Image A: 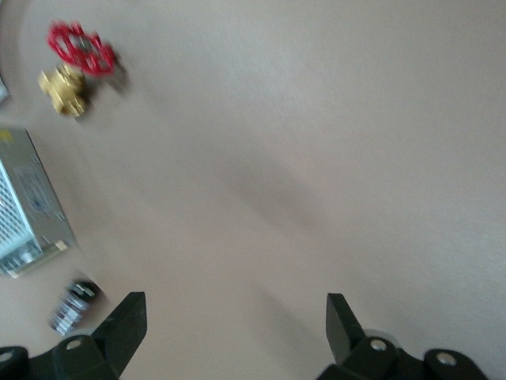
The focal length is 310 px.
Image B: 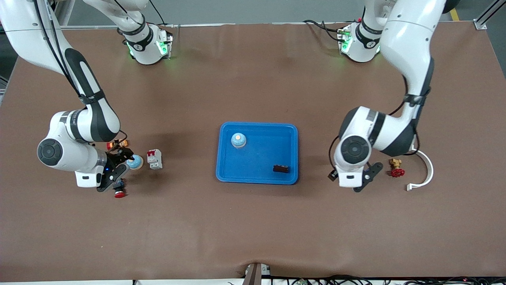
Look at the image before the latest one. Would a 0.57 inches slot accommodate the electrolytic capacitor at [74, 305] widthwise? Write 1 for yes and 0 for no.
0
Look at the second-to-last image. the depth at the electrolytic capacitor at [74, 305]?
Estimated at 11.2 inches.
